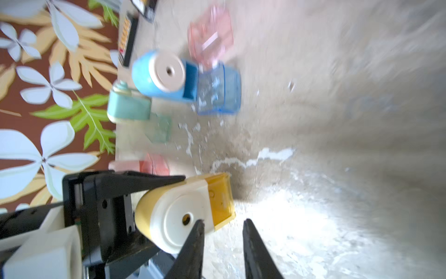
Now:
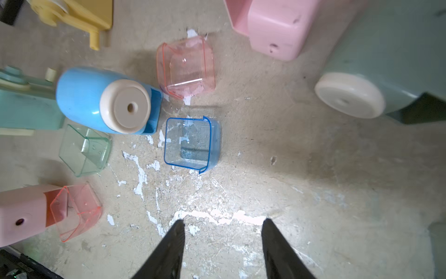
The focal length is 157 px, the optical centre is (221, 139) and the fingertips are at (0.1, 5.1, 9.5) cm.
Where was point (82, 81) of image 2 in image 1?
[141, 61]
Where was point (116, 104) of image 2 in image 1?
[158, 68]
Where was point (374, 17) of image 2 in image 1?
out of view
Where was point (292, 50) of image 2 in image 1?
out of view
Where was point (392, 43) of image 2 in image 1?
out of view
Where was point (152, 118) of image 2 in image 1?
[191, 88]
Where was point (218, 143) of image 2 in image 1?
[239, 90]
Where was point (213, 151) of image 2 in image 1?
[235, 98]
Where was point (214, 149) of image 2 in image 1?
[236, 96]
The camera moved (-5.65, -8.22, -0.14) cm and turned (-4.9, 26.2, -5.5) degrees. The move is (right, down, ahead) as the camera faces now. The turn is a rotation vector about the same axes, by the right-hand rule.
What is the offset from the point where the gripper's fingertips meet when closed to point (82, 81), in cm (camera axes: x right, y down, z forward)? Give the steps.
In image 1: (141, 61)
Lens distortion: small
Without the rotation = (141, 61) rotated by (4.9, -26.2, 5.5) degrees = (15, -17)
Shift in y = -17 − 81 = -98 px
Pixels from centre = -17 − 139 = -156 px
Depth = (focal length × move down − pixels from centre × move ahead) ÷ shift = (157 × (-8.22) − (-156) × (-0.14)) ÷ (-98) = (-1290.54 − 21.84) ÷ (-98) = -1312.38 ÷ (-98) = 13.4 cm
Right of the camera ≈ -12.0 cm
Down from the camera ≈ -4.6 cm
From the fingertips = (right, down, depth) − fingertips = (-12.0, -4.6, 13.4) − (0.1, 5.1, 9.5) = (-12.1, -9.7, 3.9) cm
Would closing now pinch that exact spot? no
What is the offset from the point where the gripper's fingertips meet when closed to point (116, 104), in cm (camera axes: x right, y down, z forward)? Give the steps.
In image 1: (158, 68)
Lens distortion: small
Without the rotation = (158, 68) rotated by (4.9, -26.2, 5.5) degrees = (51, 6)
Shift in y = 6 − 104 = -98 px
Pixels from centre = 6 − 139 = -133 px
Depth = (focal length × move down − pixels from centre × move ahead) ÷ shift = (157 × (-8.22) − (-133) × (-0.14)) ÷ (-98) = (-1290.54 − 18.62) ÷ (-98) = -1309.16 ÷ (-98) = 13.4 cm
Right of the camera ≈ -9.0 cm
Down from the camera ≈ -2.8 cm
From the fingertips = (right, down, depth) − fingertips = (-9.0, -2.8, 13.4) − (0.1, 5.1, 9.5) = (-9.1, -7.9, 3.9) cm
Would closing now pinch that exact spot? no
